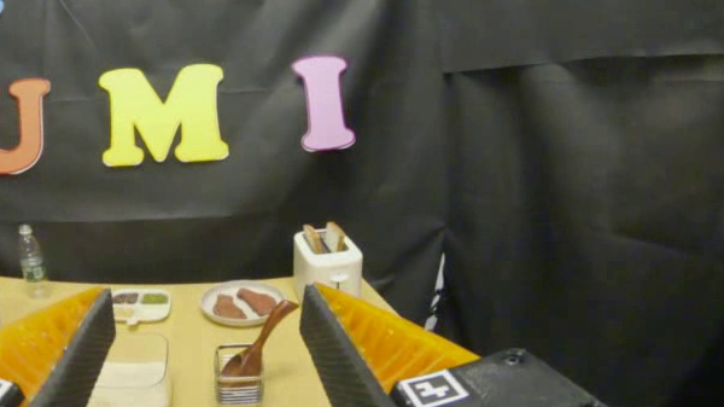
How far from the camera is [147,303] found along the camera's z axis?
80.9 cm

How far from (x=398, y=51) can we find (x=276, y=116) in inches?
20.05

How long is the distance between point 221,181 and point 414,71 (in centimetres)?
76.8

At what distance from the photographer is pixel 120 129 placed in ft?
2.960

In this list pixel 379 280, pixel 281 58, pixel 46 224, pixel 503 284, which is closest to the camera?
pixel 46 224

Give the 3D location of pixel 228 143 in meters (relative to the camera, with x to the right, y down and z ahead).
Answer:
(-0.377, -0.194, 1.050)

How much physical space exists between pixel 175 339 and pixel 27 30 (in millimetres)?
1058

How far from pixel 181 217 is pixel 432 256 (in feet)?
2.953

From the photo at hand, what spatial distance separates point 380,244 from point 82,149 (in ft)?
3.284

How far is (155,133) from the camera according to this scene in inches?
37.48

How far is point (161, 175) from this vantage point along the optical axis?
3.194 ft

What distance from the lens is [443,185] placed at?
54.41 inches

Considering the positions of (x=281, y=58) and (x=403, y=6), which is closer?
(x=281, y=58)

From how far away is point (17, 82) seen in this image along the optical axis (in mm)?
716

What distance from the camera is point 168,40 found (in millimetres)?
926

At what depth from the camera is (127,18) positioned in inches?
33.43

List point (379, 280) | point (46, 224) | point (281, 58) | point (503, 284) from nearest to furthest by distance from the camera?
point (46, 224)
point (281, 58)
point (503, 284)
point (379, 280)

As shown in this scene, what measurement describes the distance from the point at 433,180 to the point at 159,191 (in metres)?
0.900

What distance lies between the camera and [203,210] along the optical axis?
1.038 meters

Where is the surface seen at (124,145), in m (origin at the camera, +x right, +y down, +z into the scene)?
(-0.645, -0.173, 0.916)

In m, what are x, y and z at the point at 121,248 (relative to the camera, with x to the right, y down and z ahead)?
(-0.659, 0.167, 0.945)

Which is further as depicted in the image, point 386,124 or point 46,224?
point 386,124

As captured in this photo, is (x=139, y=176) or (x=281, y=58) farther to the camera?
(x=281, y=58)
